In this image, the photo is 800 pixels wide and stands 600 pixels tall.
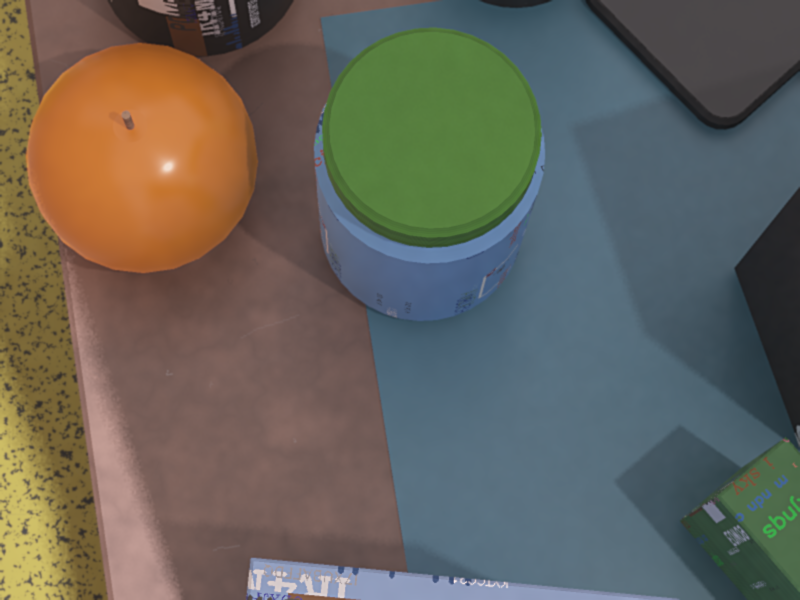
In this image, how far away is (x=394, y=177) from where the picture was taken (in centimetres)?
50.2

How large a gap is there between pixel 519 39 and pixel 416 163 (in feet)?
0.427

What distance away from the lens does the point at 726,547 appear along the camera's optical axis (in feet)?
1.817

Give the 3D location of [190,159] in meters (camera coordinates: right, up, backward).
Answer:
(-0.061, 0.041, -0.546)

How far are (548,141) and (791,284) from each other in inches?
4.07

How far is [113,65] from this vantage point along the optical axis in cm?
55.3

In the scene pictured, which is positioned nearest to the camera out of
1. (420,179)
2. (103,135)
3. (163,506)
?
(420,179)

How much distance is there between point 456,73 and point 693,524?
0.161 metres

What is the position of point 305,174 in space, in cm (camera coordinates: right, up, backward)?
(-3.1, 4.1, -60.7)

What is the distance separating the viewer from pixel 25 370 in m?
1.219

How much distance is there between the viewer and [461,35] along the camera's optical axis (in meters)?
0.511

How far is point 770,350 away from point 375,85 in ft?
0.540

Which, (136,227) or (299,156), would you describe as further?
(299,156)

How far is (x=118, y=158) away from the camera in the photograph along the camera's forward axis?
1.777 ft

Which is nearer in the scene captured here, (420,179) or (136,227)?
(420,179)

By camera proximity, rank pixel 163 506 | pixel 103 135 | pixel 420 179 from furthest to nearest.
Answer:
pixel 163 506, pixel 103 135, pixel 420 179

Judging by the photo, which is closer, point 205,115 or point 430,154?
point 430,154

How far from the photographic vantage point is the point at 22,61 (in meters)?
1.266

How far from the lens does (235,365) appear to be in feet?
1.946

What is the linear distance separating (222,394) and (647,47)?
6.96 inches

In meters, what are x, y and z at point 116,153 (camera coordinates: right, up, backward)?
(-0.082, 0.042, -0.542)

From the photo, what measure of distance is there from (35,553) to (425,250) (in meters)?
0.739

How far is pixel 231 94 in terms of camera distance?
565 millimetres
